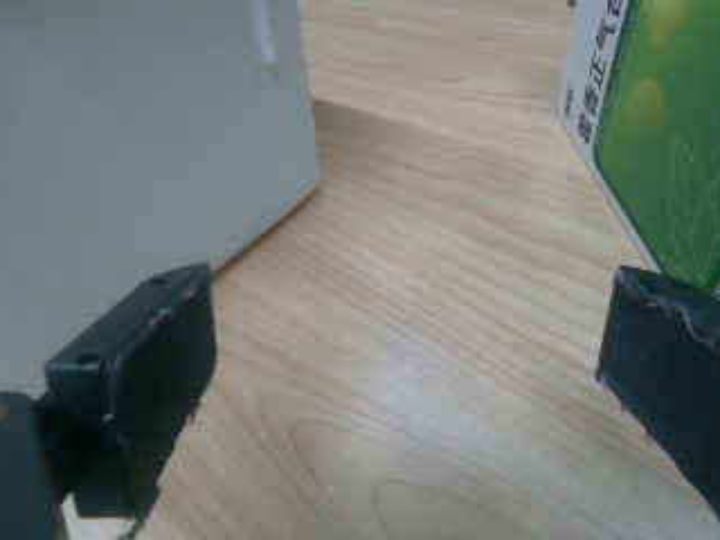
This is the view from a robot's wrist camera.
Tell me which of the spot at 563,172 and the carton located at 703,145 sits nearer to the lens. -> The carton located at 703,145.
Which lies at the greater depth: the spot at 664,142 or the spot at 352,223? -> The spot at 352,223.
dist the carton located at 703,145 to the spot at 563,172? No need to be exact. -> 82 mm.
Nearer to camera: the spot at 601,507, or the spot at 437,212? -> The spot at 601,507.
Depth to the spot at 379,439, please. No need to be exact. -> 138 mm.
How far is the spot at 88,318 from me, looking through this camera? No need to be exact. -> 150 mm.
For the log: distance between the spot at 601,507 and the spot at 352,223? No need to be exact. -> 133 mm.
Calculate the distance from the spot at 379,439 to the spot at 437,212. No need to be exact. -> 104 mm.
